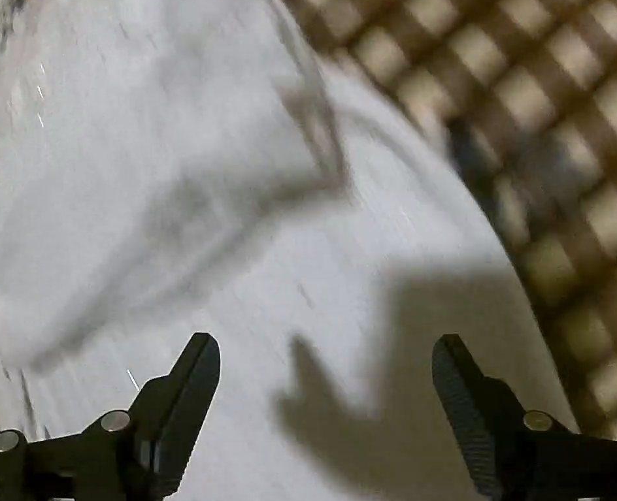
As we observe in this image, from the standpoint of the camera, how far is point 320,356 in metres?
0.19

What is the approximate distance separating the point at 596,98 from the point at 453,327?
0.381 ft

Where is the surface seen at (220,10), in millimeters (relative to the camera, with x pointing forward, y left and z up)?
(187, 49, 130)

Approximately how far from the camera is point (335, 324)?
18.4 centimetres

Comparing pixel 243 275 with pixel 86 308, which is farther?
pixel 86 308

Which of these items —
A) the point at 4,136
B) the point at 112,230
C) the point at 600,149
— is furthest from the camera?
the point at 4,136

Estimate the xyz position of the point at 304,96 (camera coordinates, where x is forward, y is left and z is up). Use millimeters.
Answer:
(173, 2, 69)

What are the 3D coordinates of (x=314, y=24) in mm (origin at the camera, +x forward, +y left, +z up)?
(177, -2, 112)

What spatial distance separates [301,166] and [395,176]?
42 mm

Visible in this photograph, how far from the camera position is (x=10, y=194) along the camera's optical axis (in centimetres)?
32.3

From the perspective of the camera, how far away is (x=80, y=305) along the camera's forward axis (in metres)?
0.26

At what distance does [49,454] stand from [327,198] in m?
0.15

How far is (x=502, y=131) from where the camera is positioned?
14.6 centimetres

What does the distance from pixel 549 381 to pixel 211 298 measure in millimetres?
167

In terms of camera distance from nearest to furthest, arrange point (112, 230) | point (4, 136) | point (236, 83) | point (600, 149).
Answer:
point (600, 149)
point (236, 83)
point (112, 230)
point (4, 136)

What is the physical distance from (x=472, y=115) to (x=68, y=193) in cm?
26.6

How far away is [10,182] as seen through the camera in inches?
12.77

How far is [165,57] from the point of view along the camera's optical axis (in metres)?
0.20

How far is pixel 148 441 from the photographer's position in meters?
0.07

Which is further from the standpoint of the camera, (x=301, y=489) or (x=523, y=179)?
(x=301, y=489)

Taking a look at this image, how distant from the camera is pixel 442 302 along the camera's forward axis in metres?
0.16

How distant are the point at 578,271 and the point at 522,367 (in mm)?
46
